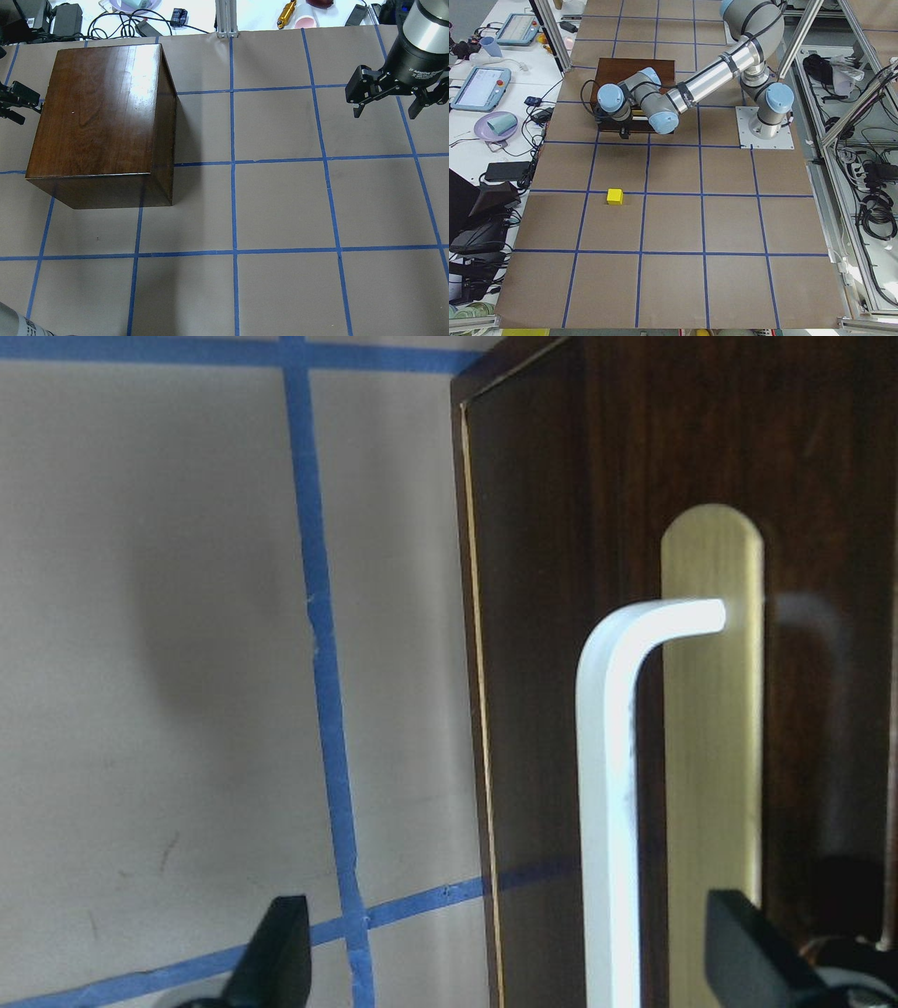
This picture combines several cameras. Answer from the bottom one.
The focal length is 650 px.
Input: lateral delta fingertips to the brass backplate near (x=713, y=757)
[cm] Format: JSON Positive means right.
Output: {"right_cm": 4.9}
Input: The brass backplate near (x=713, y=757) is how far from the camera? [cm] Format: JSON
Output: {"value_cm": 15.3}
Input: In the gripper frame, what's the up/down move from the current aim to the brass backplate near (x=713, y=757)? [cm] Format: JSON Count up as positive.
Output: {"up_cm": 3.8}
